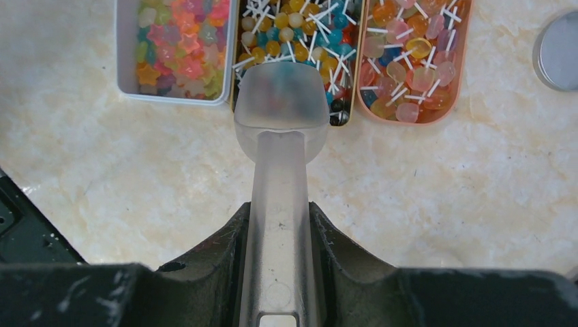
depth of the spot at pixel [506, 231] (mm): 346
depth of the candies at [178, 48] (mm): 293
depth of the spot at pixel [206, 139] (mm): 325
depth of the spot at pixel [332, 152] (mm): 331
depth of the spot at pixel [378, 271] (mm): 69
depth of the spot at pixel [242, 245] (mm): 96
